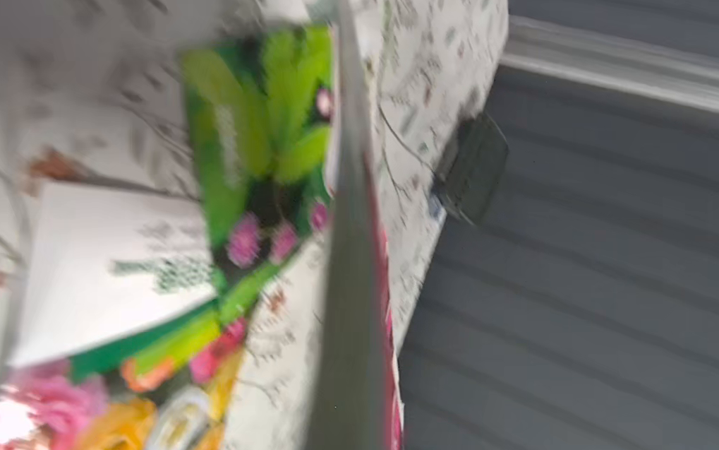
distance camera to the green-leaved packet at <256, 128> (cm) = 18
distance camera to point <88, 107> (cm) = 12
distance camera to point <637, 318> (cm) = 54
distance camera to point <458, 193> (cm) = 45
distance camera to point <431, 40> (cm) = 33
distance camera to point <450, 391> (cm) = 59
